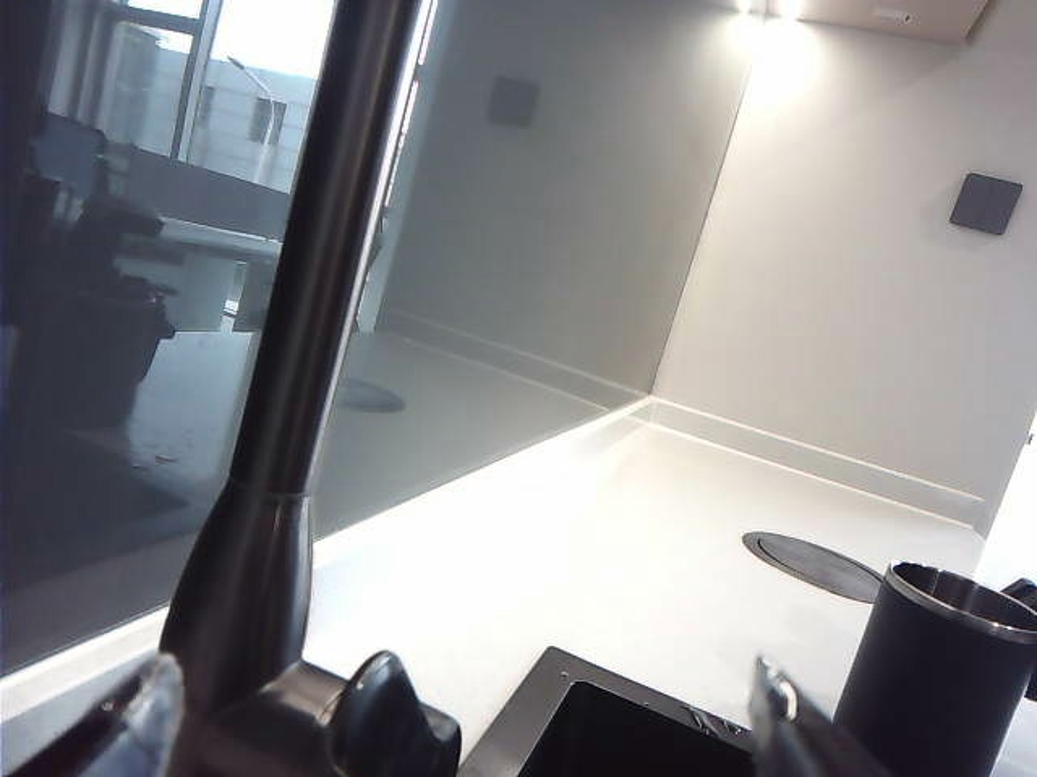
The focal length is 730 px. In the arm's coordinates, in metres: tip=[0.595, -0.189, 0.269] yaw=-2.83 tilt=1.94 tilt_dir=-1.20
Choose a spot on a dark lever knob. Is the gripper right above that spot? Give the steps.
Dark lever knob: pixel (391, 719)
Spot straight below the gripper: below the picture
Offset right in the picture ≈ -0.013 m
Offset up in the picture ≈ 0.056 m
Picture right, in the arm's axes = (cos(yaw), sin(yaw)) = (cos(-2.83), sin(-2.83)) = (-0.952, -0.307)
Picture up, in the arm's axes = (-sin(yaw), cos(yaw)) = (0.307, -0.952)
Move = offset right × picture right + offset up × picture up = -0.013 × (-0.952, -0.307) + 0.056 × (0.307, -0.952) = (0.030, -0.049) m
Goal = tip + move = (0.595, -0.189) + (0.030, -0.049) = (0.625, -0.238) m
Length of the move = √(0.030² + (-0.049)²) = 0.057 m
Lined up (within 0.02 m)? 0.057 ≥ 0.02, so no
